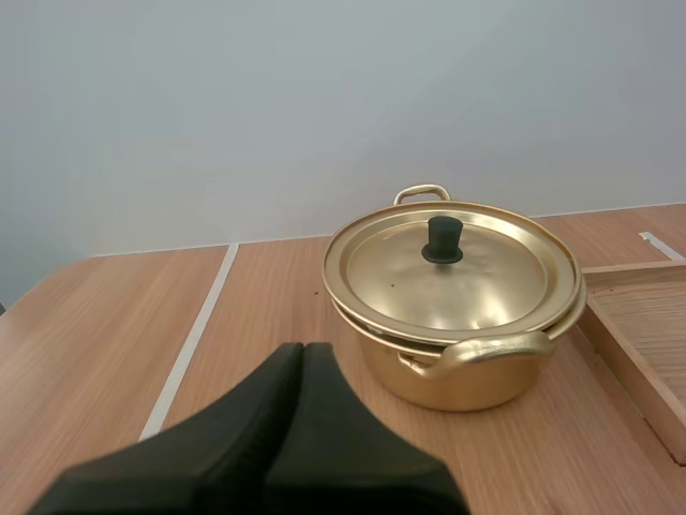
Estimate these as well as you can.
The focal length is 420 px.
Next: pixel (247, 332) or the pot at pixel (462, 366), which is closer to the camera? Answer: the pot at pixel (462, 366)
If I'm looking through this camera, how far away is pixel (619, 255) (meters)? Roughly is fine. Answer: 0.40 m
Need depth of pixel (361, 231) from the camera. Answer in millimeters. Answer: 326 mm
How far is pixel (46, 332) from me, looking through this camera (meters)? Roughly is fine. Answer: 0.38 m
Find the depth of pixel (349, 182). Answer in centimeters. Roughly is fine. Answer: 47 cm
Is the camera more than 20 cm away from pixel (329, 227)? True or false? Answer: true
